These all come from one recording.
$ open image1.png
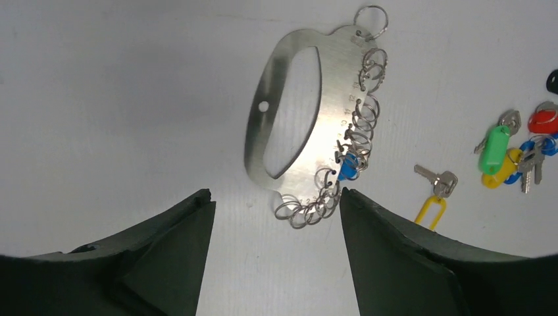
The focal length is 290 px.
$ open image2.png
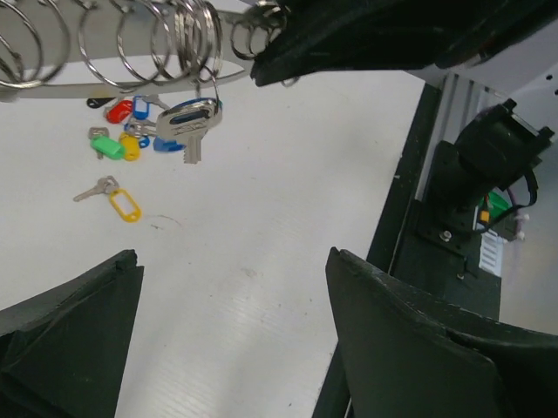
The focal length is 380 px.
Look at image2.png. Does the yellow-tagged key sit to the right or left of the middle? Left
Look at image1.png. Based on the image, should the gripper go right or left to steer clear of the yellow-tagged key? Left
